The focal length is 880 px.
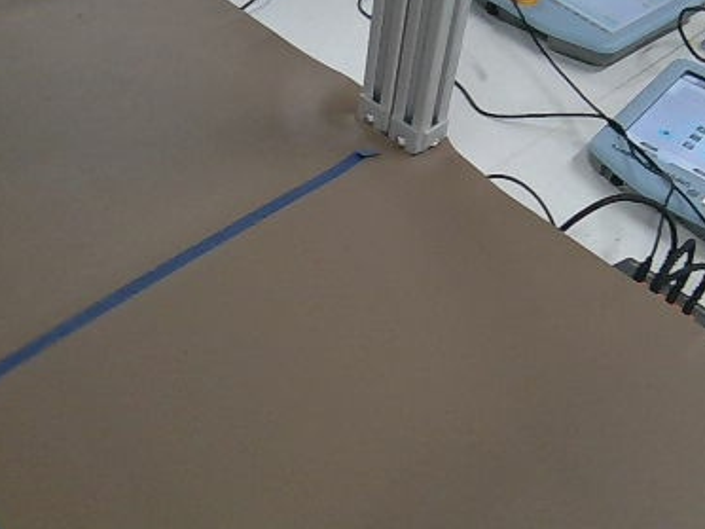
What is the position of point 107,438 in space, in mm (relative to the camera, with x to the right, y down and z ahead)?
(-131, 93, 476)

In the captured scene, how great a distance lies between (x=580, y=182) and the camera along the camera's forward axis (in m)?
0.815

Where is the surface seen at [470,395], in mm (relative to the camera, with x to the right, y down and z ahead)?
(70, 77, 514)

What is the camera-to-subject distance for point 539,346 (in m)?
0.544

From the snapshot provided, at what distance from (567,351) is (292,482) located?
0.192 metres

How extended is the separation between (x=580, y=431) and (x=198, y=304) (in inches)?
9.51

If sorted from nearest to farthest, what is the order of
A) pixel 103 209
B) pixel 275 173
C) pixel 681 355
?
1. pixel 681 355
2. pixel 103 209
3. pixel 275 173

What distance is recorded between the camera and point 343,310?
1.804 feet

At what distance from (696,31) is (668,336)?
1.930 ft

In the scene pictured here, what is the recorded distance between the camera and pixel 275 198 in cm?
61.4

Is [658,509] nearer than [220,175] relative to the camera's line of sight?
Yes

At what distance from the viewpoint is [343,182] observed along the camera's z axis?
0.630 meters

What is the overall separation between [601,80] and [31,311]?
652 mm

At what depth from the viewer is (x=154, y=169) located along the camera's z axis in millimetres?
623

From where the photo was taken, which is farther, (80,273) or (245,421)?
(80,273)

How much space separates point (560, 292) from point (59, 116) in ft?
1.256

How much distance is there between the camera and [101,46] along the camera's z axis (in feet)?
2.348

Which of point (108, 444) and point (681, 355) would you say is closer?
point (108, 444)

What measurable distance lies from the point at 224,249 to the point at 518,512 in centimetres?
24.9

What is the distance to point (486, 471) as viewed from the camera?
18.93 inches

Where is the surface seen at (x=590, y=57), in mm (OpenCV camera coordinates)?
(258, -225, 940)

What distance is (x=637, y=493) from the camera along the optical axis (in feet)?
1.572

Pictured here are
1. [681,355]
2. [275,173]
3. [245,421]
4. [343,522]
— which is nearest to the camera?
[343,522]
